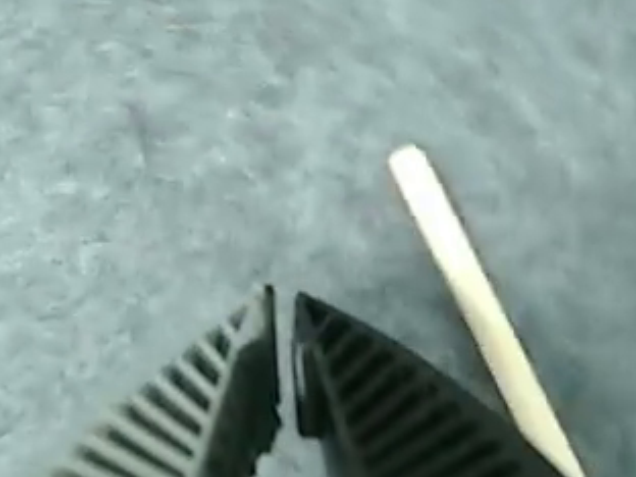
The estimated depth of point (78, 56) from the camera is 6 inches.
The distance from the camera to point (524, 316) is 6 inches.
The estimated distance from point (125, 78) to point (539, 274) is 3 inches.
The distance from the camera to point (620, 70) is 6 inches.
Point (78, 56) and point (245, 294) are 2 inches apart.
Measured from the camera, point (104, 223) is 6 inches away.
